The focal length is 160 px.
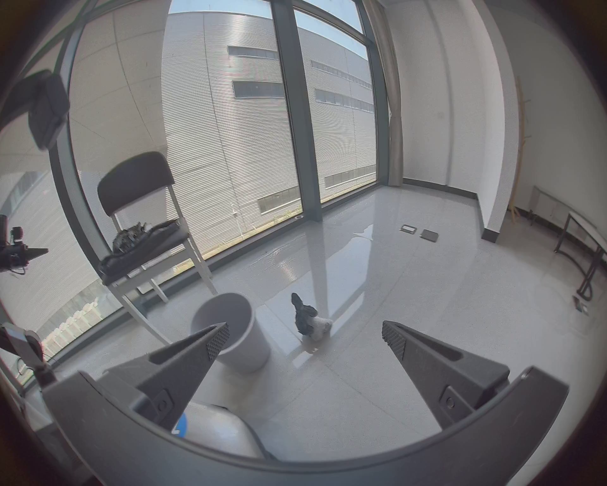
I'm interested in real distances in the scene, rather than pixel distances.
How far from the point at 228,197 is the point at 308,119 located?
0.799 meters

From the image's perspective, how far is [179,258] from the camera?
0.509m

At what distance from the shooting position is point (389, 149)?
190.2 centimetres

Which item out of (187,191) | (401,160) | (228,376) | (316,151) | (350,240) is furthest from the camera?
(401,160)

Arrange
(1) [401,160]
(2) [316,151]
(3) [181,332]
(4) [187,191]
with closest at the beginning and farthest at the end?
(3) [181,332] < (4) [187,191] < (2) [316,151] < (1) [401,160]

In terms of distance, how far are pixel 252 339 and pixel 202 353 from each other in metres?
0.429

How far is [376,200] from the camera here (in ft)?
5.652

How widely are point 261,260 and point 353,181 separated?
4.863ft

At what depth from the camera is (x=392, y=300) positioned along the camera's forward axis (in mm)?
659

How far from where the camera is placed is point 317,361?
0.501 m

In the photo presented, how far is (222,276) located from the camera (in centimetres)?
96.3

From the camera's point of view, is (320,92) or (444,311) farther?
(320,92)

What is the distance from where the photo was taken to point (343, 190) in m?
1.793

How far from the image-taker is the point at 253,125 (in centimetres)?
94.8

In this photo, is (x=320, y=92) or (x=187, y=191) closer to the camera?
(x=187, y=191)

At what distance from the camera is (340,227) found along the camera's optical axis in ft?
4.280

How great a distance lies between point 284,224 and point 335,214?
1.670 ft

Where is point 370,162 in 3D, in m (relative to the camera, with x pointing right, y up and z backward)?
(0.924, 1.095, -2.004)

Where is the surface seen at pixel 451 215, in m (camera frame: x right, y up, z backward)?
(1.431, 0.258, -1.222)

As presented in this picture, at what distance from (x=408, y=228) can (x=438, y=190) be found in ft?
4.794

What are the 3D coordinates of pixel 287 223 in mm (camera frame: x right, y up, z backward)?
(-127, 163, -1349)

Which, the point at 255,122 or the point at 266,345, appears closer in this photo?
the point at 266,345

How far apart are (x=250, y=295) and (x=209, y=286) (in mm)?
247
